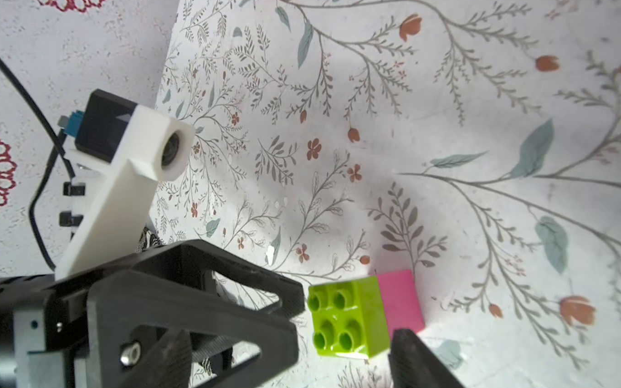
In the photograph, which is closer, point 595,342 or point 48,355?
point 48,355

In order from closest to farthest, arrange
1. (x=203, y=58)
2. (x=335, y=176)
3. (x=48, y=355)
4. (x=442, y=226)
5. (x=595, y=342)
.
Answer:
(x=48, y=355)
(x=595, y=342)
(x=442, y=226)
(x=335, y=176)
(x=203, y=58)

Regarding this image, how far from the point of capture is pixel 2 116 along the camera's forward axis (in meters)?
0.45

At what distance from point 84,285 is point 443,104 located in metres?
0.20

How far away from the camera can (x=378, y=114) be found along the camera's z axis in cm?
21.2

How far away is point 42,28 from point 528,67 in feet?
2.06

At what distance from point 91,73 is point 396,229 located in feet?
1.90

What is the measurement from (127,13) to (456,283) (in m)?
0.62

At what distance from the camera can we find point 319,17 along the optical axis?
10.06 inches

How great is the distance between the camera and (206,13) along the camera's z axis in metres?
0.41

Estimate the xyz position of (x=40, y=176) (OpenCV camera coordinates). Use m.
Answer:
(-0.485, -0.030, 0.512)

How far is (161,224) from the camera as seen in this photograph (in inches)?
17.85

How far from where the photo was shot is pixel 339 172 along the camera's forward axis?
23.2 cm

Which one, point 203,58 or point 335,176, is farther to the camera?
point 203,58

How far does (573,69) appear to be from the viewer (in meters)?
0.14

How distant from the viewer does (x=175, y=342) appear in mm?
87

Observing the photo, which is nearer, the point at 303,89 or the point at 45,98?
the point at 303,89

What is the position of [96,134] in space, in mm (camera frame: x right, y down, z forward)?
(-103, -27, 138)

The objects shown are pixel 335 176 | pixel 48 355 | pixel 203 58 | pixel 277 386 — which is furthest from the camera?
pixel 203 58

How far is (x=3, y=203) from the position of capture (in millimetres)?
494

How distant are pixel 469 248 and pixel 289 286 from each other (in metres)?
0.10

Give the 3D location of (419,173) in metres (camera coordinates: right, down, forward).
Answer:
(0.066, -0.013, 0.191)

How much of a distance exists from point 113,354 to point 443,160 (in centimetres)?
18.0
